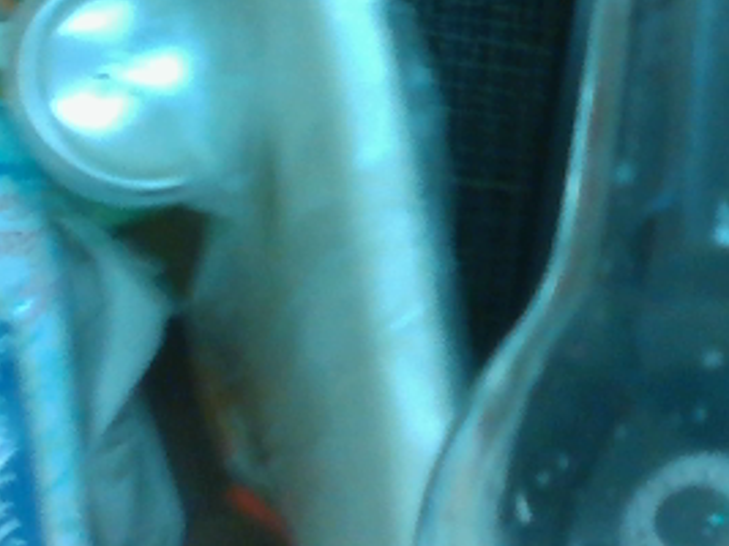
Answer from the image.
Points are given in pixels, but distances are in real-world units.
distance between pixel (12, 318) and pixel (64, 36) = 6.2 cm
measured depth of pixel (6, 137) = 36.1 cm
pixel (6, 137) ↔ pixel (416, 348) distance = 10.6 cm
distance from camera to pixel (416, 348) = 32.2 cm
